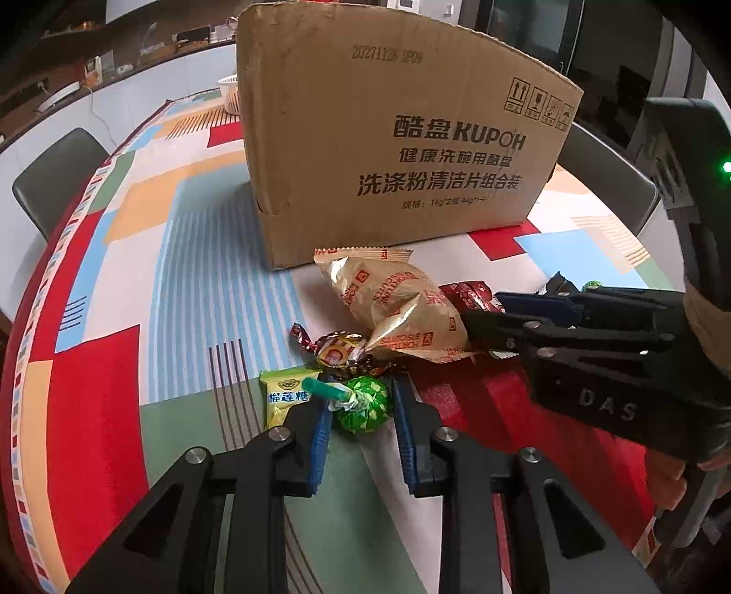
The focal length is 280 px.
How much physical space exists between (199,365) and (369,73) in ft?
0.54

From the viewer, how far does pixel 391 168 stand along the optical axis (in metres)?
0.14

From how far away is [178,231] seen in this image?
0.19 meters

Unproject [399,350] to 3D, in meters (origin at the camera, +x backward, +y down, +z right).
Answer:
(-0.117, 0.017, 0.016)

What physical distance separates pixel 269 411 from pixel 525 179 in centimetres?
23.4

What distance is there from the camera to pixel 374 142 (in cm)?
11.8

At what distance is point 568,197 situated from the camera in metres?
0.32

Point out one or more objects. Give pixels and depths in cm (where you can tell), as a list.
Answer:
- green lollipop (363, 405): 10.5 cm
- cardboard box (402, 151): 12.8 cm
- yellow candy packet (283, 402)
- gold biscuit bag (398, 311): 12.1 cm

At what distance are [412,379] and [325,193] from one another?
10.4 cm

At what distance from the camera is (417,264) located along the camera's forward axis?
0.19 metres

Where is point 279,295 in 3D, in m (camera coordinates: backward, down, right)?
(-0.161, -0.009, -0.049)

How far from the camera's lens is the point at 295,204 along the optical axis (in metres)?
0.13

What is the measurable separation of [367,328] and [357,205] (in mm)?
69

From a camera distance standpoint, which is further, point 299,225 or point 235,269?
point 235,269

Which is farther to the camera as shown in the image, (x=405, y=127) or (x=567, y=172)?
(x=567, y=172)

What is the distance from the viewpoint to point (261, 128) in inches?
3.65

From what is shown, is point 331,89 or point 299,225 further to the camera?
point 299,225

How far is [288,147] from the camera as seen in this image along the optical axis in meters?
0.10
